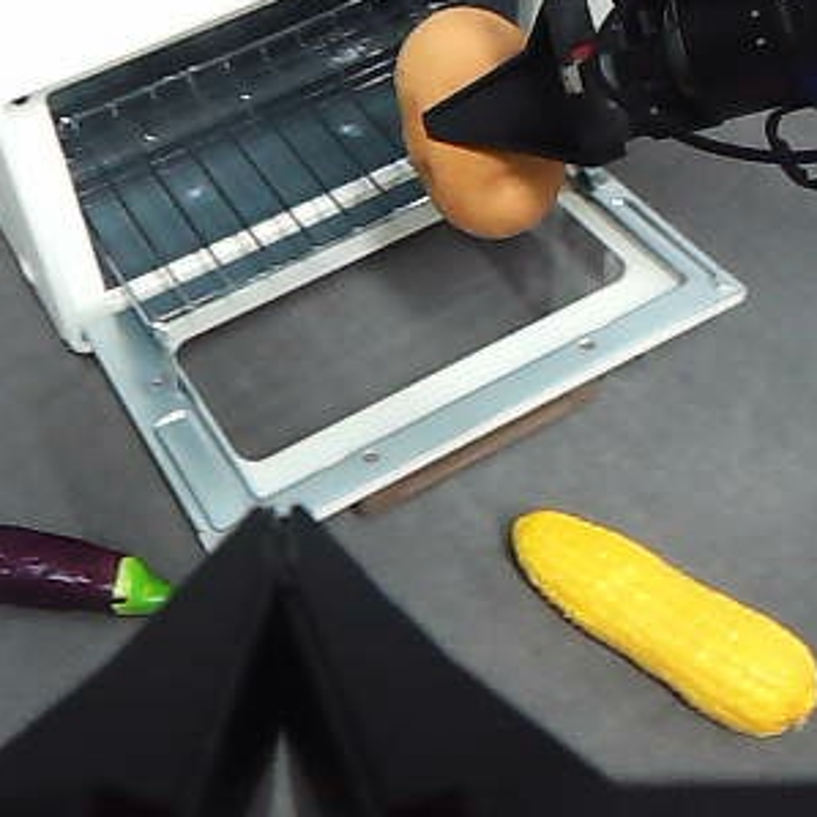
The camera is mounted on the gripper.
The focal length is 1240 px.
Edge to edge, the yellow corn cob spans 4.2 cm.
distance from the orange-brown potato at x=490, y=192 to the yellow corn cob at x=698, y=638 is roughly 21.1 cm
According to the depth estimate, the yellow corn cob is 50.1 cm from the camera.
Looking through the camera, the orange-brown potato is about 57.1 cm away.
